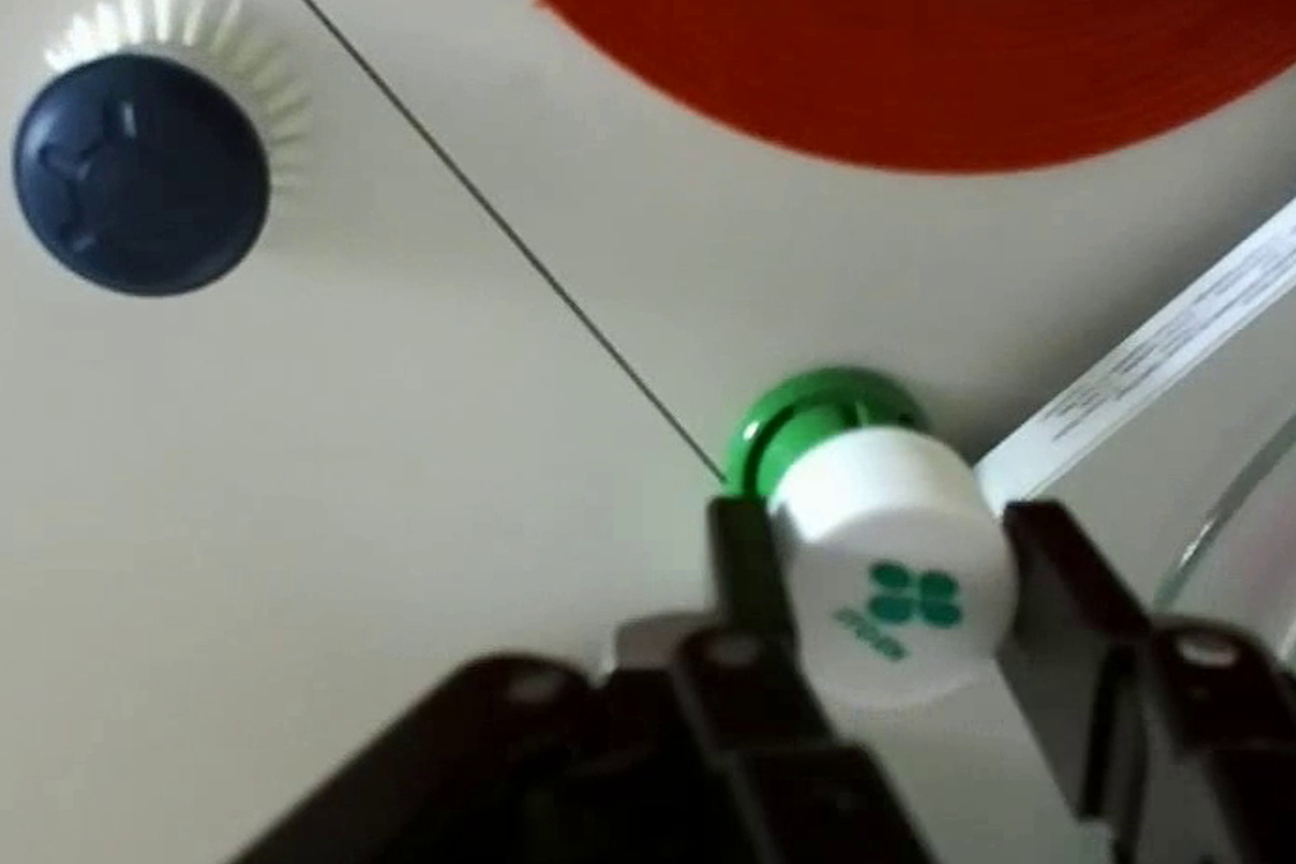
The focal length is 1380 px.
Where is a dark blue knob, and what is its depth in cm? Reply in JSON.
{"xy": [139, 160], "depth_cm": 31.7}
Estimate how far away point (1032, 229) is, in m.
0.441
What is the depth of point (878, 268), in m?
0.439
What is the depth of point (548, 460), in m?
0.452
